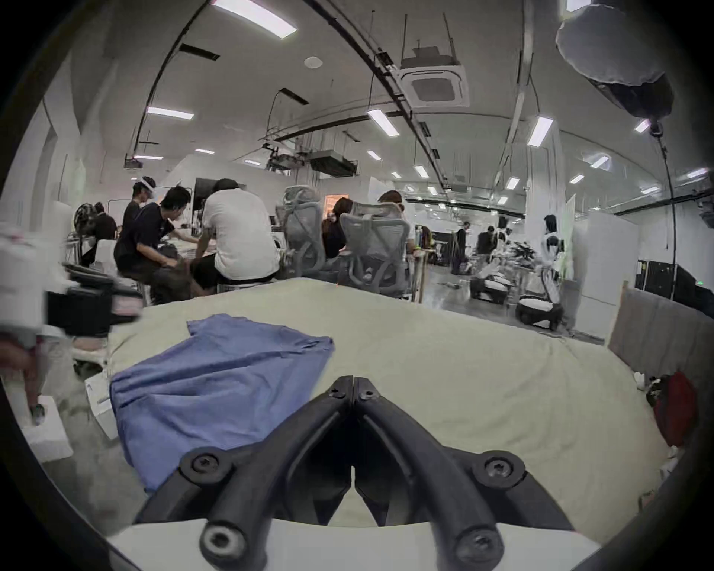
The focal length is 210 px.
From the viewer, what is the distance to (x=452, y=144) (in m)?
5.803

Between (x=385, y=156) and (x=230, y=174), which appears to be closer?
(x=230, y=174)

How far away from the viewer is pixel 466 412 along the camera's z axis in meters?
0.348

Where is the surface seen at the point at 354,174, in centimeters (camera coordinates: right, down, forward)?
(-7.9, -423.5, 735.5)

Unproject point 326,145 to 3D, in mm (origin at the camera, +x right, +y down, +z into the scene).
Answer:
(-1108, -5125, 6601)

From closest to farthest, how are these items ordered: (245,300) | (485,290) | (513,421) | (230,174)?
1. (513,421)
2. (245,300)
3. (485,290)
4. (230,174)

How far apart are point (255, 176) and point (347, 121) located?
4.006 m

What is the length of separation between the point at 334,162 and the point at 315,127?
5.906ft

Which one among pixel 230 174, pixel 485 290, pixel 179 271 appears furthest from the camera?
pixel 230 174

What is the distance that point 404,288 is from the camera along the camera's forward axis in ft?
5.299

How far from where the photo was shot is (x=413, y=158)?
661.3 centimetres

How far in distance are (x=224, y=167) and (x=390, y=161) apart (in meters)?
5.966

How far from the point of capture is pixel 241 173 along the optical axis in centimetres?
583.4

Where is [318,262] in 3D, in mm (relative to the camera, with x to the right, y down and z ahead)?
(-314, -189, 1698)

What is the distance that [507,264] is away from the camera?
3.111 meters

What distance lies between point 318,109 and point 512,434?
7.961 m

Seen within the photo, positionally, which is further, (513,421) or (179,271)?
(179,271)

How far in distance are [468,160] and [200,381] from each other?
8736 millimetres

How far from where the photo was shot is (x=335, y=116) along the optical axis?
17.663 ft

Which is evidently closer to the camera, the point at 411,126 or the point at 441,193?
the point at 411,126

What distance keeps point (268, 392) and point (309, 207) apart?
1393mm

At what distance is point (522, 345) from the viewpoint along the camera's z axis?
2.134 feet

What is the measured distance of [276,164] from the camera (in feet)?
21.779
